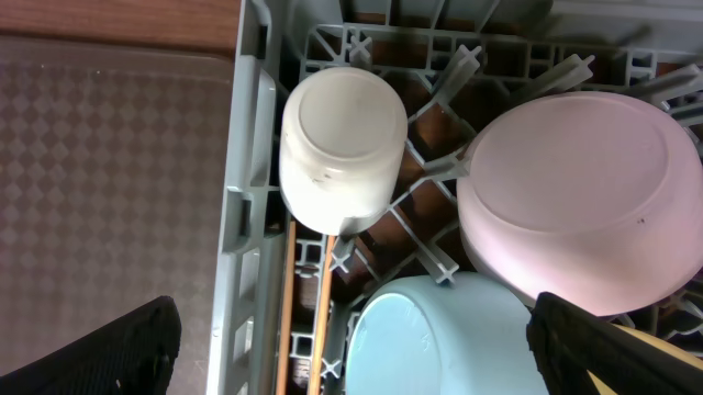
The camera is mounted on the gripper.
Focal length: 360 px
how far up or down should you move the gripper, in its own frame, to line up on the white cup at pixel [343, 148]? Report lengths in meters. up: 0.025 meters
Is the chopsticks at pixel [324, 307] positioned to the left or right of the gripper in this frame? left
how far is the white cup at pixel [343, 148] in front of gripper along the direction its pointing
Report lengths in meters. 0.079 meters
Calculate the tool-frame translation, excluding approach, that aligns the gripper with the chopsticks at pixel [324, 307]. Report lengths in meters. left: 0.017 meters; down: 0.101 meters
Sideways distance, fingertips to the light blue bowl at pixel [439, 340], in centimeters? right: 3.9 centimeters
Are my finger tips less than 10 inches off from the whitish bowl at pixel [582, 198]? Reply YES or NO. YES
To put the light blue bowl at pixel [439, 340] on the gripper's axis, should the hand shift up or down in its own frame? down
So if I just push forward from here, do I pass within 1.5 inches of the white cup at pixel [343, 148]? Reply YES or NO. YES
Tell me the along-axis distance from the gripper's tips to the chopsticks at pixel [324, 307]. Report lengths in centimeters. 12.0 centimeters
